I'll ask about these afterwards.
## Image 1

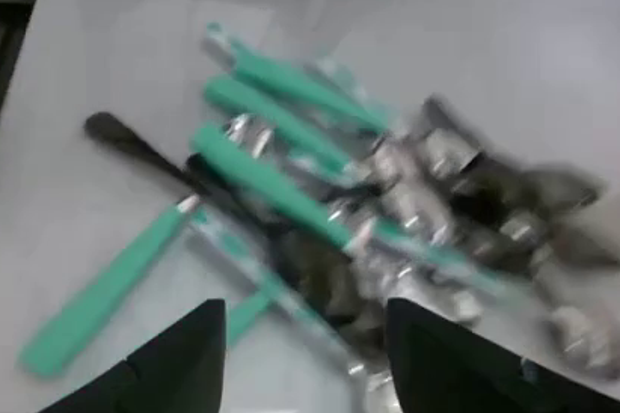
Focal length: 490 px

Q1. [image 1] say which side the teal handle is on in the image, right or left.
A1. left

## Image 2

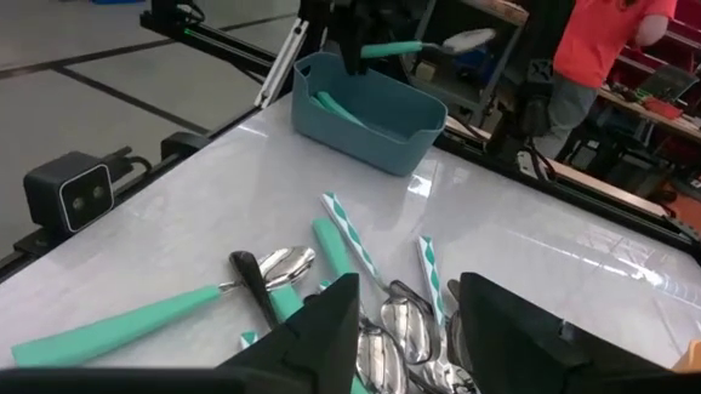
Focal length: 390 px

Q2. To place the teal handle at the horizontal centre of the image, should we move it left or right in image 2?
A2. right

